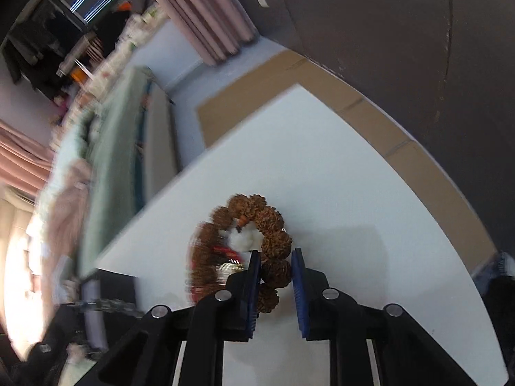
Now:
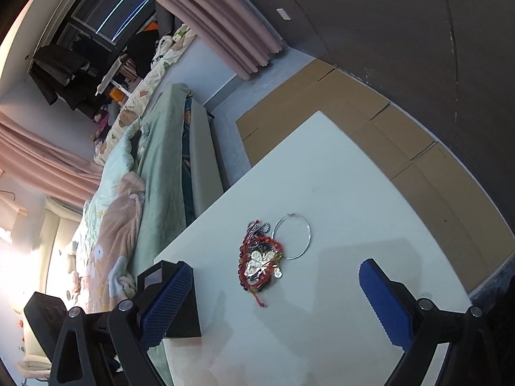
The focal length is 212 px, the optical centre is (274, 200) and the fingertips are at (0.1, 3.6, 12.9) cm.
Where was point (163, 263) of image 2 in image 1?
[99, 273]
